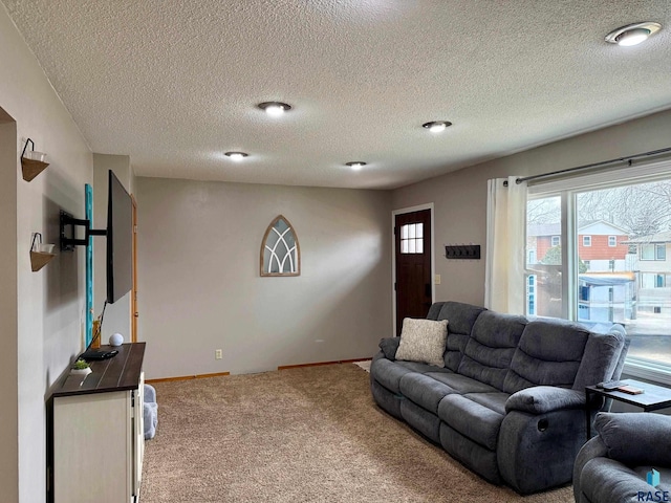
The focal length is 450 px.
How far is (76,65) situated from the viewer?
2162mm

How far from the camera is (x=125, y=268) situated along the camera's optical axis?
2.97 meters

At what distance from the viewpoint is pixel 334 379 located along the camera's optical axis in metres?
5.25

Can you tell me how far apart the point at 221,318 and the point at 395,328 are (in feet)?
7.84

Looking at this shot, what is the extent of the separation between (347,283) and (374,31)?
4.56 m

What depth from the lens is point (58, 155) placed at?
257 cm

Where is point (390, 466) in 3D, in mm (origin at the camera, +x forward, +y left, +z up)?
(3102, -380, -1488)

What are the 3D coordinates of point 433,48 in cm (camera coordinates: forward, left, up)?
(201, -44, 91)

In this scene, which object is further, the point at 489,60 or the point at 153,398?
the point at 153,398

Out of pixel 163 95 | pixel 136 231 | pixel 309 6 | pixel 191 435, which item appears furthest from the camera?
pixel 136 231

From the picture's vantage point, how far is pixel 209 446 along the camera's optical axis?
11.3 ft

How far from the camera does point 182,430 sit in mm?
3781

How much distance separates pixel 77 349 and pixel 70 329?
320 mm

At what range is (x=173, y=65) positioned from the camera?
2162mm

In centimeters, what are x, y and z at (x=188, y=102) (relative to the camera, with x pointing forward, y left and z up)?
(268, 88, 89)

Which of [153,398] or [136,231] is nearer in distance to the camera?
[153,398]

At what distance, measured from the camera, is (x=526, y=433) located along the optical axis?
266 centimetres

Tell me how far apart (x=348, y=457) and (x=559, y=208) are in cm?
262

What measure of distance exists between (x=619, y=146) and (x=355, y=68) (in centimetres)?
214

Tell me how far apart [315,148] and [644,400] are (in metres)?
2.90

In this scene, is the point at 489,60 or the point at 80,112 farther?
the point at 80,112

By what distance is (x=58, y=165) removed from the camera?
8.43 ft

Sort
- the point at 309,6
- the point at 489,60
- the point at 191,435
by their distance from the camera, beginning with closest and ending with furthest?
the point at 309,6 → the point at 489,60 → the point at 191,435
